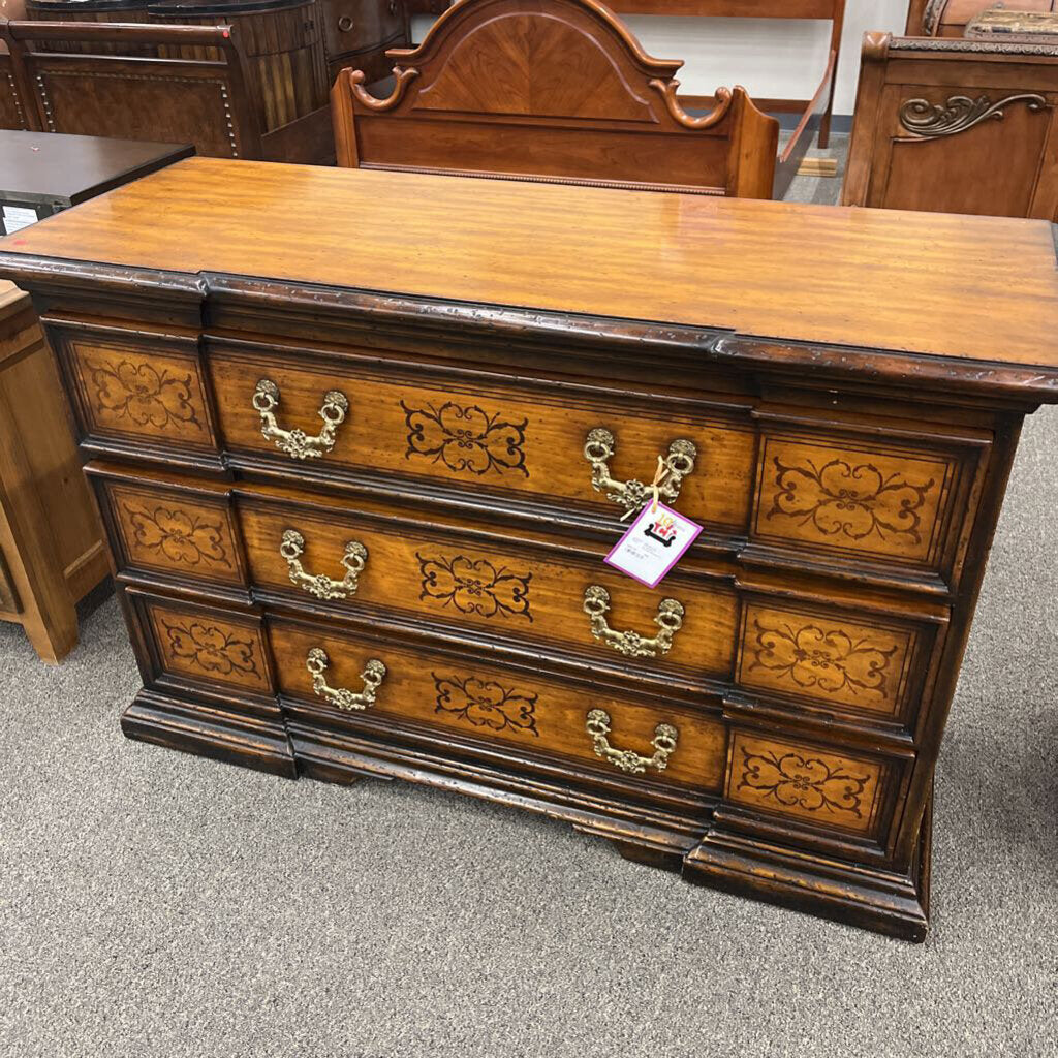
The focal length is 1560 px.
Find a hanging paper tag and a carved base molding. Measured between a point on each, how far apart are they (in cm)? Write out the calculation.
Hanging paper tag: at (653, 543), depth ≈ 215.6 cm
Carved base molding: at (566, 804), depth ≈ 250.4 cm
Difference across the image ≈ 43.5 cm
Depth difference = 250.4 − 215.6 = 34.8 cm
Distance = √(difference across the image² + depth difference²) = √(43.5² + 34.8²) = 55.7 cm
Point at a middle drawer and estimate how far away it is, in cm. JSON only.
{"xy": [533, 598], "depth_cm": 233.3}
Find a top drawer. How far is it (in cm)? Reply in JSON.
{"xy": [553, 446], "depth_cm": 217.6}
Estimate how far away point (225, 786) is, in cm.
266.5
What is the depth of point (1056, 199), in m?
4.173
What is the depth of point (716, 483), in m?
2.126
